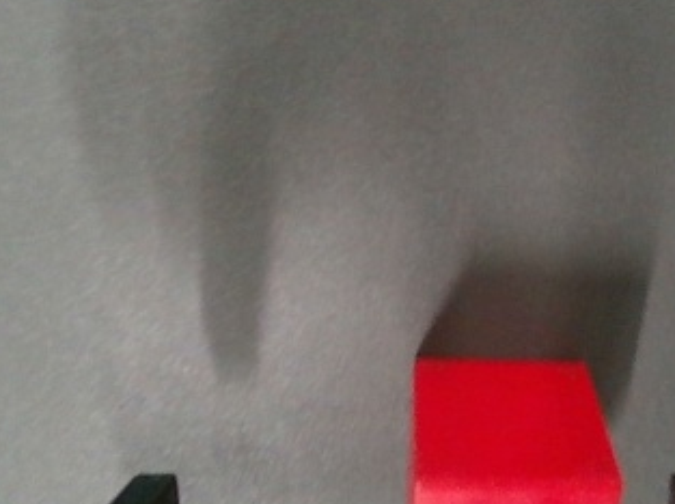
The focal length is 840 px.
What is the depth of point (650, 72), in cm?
13.8
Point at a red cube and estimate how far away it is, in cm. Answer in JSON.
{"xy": [516, 477], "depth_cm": 13.4}
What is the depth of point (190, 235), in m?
0.145
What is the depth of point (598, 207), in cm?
14.7
